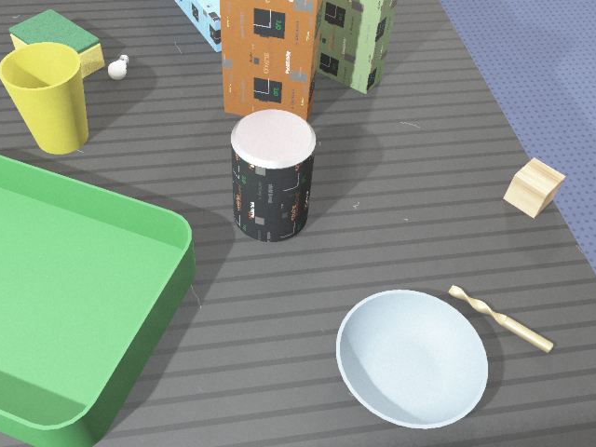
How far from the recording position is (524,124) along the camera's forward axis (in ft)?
5.81

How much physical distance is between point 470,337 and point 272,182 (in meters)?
0.21

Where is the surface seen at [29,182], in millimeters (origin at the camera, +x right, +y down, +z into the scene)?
(-260, -40, 580)

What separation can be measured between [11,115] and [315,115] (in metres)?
0.35

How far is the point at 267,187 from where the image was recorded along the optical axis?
20.53 inches

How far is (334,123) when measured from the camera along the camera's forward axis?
27.65 inches

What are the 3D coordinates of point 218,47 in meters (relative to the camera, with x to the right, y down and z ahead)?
(-0.102, -0.224, 0.772)

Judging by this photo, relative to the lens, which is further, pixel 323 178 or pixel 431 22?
pixel 431 22

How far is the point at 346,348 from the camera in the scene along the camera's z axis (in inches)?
19.60

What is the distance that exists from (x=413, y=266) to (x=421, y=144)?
6.77 inches

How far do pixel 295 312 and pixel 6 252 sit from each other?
27.4 cm

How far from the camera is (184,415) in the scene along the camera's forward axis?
18.66 inches

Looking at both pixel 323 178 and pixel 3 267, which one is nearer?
pixel 3 267

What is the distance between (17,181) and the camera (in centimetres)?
58.6

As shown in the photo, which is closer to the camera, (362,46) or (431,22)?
(362,46)

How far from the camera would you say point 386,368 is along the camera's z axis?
1.660 ft

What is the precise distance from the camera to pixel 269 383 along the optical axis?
49.6 centimetres
